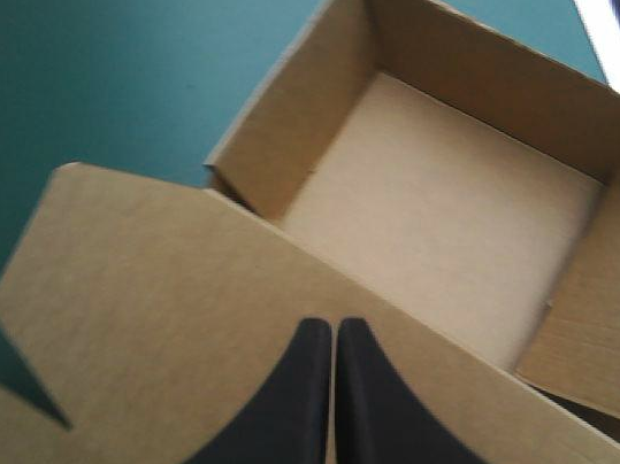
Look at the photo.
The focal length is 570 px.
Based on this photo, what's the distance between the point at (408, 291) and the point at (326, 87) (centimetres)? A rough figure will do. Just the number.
16
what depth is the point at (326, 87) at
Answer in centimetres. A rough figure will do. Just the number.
41
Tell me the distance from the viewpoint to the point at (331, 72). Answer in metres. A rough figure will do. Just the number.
0.41
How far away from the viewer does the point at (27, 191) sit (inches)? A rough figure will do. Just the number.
19
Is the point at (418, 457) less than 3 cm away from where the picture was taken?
No
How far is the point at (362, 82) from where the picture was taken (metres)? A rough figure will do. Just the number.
0.47
